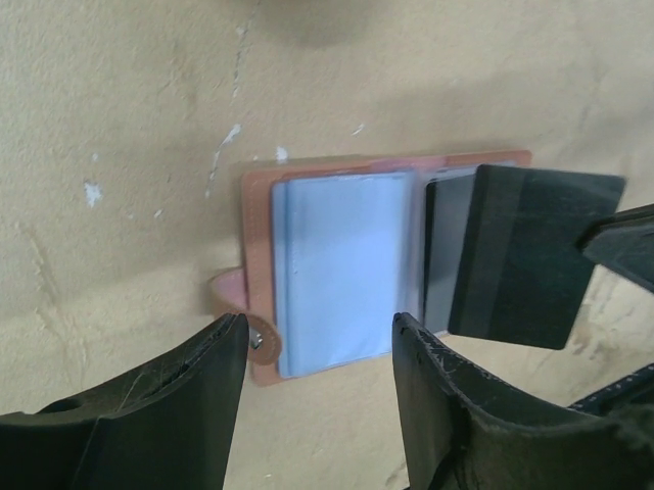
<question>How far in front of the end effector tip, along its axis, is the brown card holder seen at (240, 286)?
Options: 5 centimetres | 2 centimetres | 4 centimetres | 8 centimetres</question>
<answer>4 centimetres</answer>
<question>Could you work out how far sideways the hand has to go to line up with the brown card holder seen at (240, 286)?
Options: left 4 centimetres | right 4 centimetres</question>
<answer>left 4 centimetres</answer>
